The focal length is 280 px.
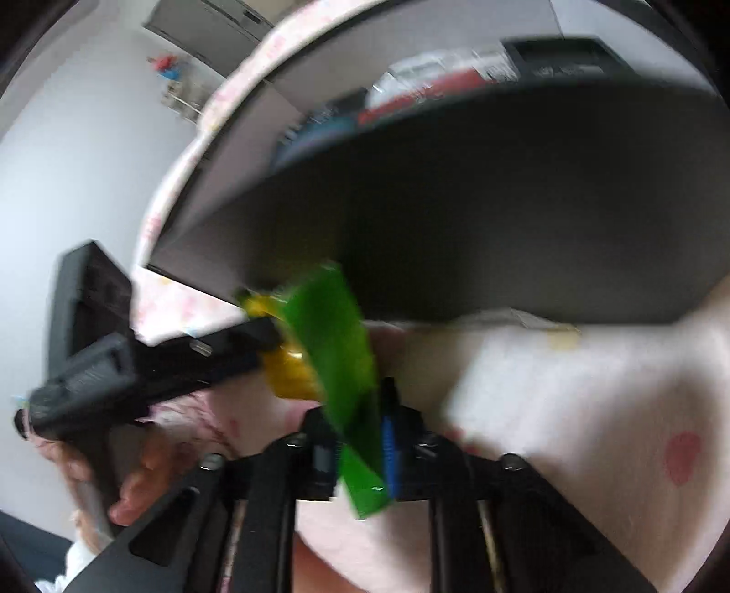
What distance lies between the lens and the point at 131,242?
5.168 feet

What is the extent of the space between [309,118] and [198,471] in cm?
27.2

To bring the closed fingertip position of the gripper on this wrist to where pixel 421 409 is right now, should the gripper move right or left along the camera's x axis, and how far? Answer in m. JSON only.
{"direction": "right", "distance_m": 0.026}

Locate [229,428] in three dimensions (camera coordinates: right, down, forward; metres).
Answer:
(-0.106, 0.092, 0.194)

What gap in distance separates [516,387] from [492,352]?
0.02m

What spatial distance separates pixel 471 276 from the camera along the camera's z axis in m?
0.09

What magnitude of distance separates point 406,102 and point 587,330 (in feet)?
0.55

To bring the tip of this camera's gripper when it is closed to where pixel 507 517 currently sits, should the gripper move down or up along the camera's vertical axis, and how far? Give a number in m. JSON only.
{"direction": "down", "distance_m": 0.017}

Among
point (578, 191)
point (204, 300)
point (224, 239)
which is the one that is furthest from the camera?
point (204, 300)

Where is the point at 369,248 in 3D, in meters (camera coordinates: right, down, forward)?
(0.003, -0.020, 0.086)

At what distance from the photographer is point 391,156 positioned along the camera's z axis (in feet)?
0.15

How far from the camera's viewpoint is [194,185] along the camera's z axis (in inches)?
7.04

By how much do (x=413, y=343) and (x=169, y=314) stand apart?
42.0 cm

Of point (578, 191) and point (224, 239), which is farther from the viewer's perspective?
point (224, 239)

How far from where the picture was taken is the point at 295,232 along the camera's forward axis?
8.4cm

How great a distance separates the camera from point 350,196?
62 millimetres

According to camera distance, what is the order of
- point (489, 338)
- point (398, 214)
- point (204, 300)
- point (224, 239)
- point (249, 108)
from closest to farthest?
point (398, 214), point (224, 239), point (489, 338), point (249, 108), point (204, 300)

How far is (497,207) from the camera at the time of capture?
53 millimetres

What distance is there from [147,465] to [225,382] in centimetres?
10.3

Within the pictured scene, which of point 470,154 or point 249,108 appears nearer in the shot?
point 470,154

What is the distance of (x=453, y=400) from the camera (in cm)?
11.4

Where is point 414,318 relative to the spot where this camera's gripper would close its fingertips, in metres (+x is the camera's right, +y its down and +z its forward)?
(0.026, -0.034, 0.013)

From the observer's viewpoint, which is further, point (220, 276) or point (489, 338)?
point (220, 276)

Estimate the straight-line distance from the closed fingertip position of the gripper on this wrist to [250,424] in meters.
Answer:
0.11

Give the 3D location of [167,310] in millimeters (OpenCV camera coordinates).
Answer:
(-334, -4, 402)

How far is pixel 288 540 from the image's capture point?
4.6cm

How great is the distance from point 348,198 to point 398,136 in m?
0.02
